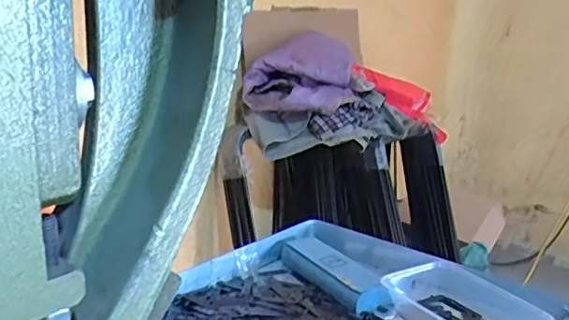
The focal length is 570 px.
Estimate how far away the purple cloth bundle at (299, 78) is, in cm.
155.4
